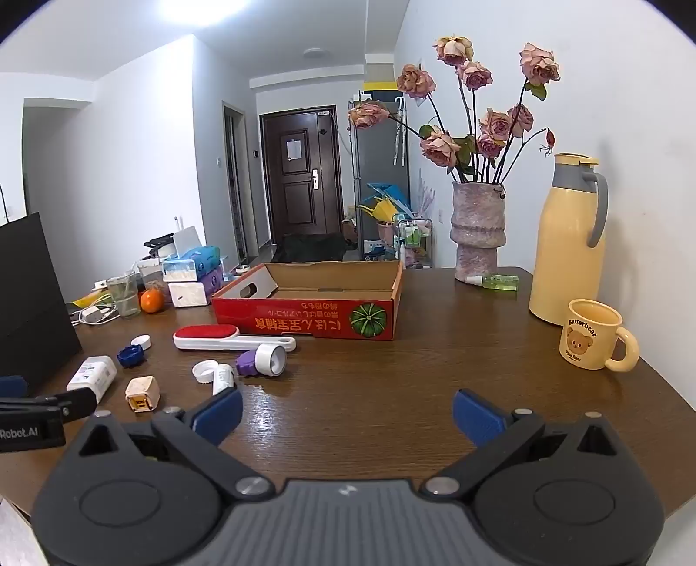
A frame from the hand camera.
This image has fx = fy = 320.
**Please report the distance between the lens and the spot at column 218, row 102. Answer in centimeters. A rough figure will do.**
284

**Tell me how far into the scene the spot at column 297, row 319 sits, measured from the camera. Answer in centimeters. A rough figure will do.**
53

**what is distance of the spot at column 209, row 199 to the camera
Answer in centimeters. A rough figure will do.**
289

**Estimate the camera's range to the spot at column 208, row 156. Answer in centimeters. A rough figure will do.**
279

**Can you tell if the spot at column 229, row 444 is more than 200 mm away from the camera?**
yes

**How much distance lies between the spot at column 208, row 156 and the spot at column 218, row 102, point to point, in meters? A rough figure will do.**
0.78

